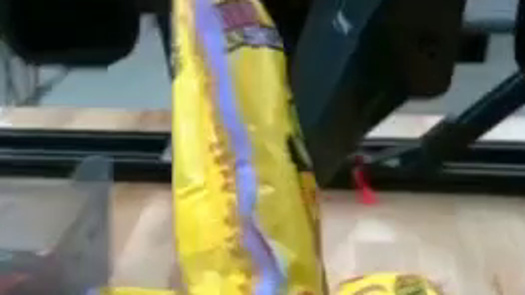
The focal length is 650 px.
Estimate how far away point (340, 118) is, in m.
0.127
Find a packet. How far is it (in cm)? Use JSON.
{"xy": [246, 194], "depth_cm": 8.0}
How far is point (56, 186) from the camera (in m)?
0.525
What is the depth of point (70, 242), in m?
0.374
